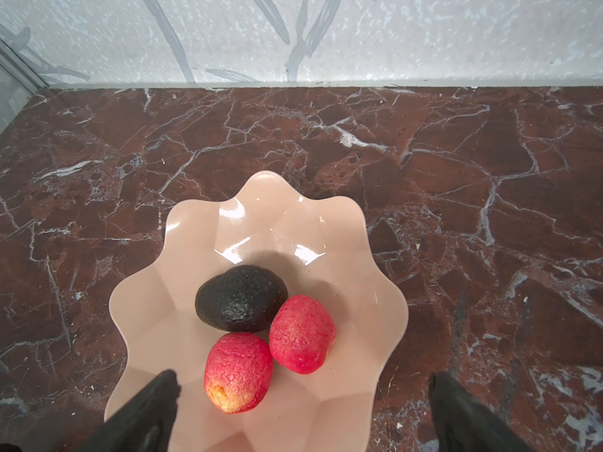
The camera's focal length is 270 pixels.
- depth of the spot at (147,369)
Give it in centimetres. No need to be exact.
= 23
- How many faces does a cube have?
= A cube has six faces.
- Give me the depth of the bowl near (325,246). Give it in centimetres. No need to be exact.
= 27
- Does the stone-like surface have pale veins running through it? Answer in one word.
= Yes
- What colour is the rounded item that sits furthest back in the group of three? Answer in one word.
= Black
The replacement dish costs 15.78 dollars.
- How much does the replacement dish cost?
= 15.78 dollars
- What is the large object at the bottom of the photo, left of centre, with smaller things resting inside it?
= a scalloped bowl
